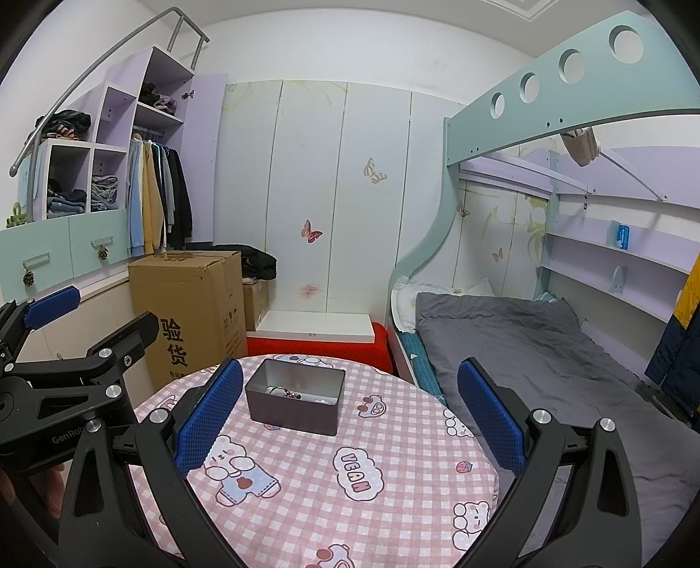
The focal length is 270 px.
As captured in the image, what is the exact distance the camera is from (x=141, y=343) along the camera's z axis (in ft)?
0.336

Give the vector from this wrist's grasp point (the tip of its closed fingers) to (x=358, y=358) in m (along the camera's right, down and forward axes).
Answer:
(0.051, 0.346, 1.235)

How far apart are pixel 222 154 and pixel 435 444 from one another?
1714 mm

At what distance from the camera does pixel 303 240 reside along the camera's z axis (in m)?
1.552

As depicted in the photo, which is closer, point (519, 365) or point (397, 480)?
point (397, 480)

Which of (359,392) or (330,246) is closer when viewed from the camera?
(359,392)

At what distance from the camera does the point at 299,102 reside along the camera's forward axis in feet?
4.331

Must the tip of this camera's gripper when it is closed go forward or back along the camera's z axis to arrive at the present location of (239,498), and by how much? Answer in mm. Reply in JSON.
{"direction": "forward", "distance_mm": 101}

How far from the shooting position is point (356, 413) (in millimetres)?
417

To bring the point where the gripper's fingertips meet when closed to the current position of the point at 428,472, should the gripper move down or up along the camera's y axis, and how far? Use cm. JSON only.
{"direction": "down", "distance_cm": 22.1}

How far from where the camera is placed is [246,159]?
1.399 meters

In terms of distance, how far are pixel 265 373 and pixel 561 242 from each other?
1932mm

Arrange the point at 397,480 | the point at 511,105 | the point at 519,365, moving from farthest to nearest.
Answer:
the point at 519,365, the point at 511,105, the point at 397,480

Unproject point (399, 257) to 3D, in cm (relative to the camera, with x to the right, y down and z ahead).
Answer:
(30.3, -16.6, 159.7)

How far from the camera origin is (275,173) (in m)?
1.436

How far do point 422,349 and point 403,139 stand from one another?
1.173 meters

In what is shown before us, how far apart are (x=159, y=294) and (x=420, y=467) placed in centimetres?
103.9

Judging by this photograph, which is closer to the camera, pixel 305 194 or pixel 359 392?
pixel 359 392

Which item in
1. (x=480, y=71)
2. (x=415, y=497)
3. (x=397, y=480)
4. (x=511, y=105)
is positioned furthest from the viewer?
(x=480, y=71)

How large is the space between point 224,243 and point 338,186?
2.530ft

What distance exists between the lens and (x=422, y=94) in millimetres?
1321

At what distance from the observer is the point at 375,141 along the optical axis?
1.406 meters

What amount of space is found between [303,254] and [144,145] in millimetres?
1111

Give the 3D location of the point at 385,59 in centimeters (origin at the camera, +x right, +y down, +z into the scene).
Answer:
(23.1, -142.0, 124.9)

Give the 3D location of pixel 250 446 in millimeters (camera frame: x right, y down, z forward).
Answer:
(-142, 233, 320)

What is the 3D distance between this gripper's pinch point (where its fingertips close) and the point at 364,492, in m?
0.261

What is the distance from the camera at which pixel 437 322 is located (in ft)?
4.154
